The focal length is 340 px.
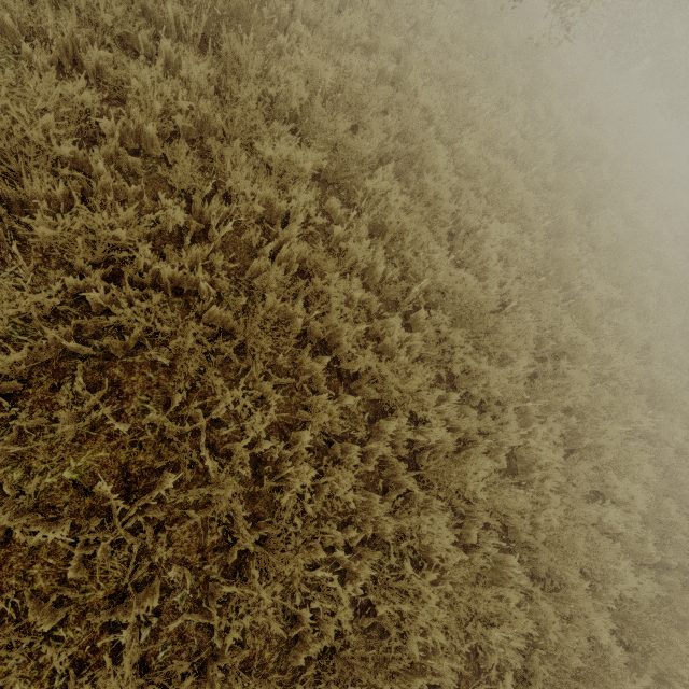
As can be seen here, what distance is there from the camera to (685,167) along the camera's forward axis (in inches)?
656

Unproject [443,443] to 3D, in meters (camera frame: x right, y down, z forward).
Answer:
(1.09, 1.09, 3.80)

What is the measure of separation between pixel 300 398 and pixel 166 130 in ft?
9.64

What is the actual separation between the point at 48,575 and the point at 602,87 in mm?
20469

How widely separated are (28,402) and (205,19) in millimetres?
4361

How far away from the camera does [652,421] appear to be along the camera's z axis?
6.31m

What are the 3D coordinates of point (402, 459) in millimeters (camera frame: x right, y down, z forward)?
(635, 1265, 3801)

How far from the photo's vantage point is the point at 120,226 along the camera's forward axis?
2635 millimetres

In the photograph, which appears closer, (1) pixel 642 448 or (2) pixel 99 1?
(2) pixel 99 1

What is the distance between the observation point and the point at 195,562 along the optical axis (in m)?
2.59

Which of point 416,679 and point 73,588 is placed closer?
point 73,588

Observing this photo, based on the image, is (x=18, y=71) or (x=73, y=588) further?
(x=18, y=71)

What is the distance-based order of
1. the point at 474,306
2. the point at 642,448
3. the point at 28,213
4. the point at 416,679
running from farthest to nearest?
1. the point at 642,448
2. the point at 474,306
3. the point at 416,679
4. the point at 28,213

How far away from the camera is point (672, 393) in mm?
6738

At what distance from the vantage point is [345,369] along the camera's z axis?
3793 mm

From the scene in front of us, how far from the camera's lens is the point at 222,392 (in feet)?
10.0

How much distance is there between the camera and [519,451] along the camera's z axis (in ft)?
15.3

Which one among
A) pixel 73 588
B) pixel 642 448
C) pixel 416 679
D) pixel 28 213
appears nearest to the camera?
pixel 73 588

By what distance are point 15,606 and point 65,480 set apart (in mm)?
710

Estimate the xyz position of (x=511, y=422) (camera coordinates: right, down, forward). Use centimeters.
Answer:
(210, 98, 432)

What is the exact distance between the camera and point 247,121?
3.66 metres

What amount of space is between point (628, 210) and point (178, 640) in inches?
519

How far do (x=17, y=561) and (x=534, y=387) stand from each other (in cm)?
593
